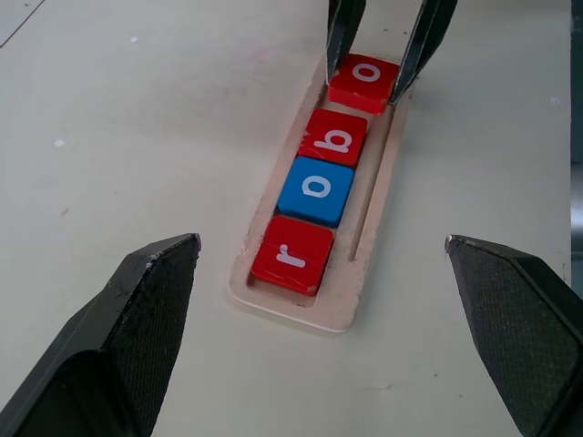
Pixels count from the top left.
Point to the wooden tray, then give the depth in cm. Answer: column 373, row 228, 17.0 centimetres
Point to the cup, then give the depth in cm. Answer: I can't tell, because I don't see any cup.
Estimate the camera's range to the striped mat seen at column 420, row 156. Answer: I can't answer that: there isn't a striped mat in the photo.
